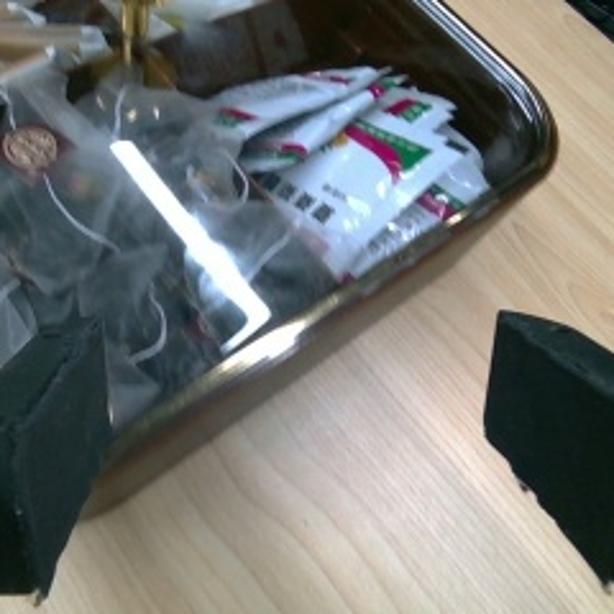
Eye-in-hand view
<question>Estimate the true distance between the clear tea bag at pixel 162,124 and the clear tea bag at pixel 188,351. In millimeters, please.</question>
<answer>78 mm</answer>
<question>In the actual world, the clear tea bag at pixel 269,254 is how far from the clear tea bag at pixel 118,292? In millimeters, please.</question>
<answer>46 mm</answer>
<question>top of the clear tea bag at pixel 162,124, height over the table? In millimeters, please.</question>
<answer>57 mm</answer>
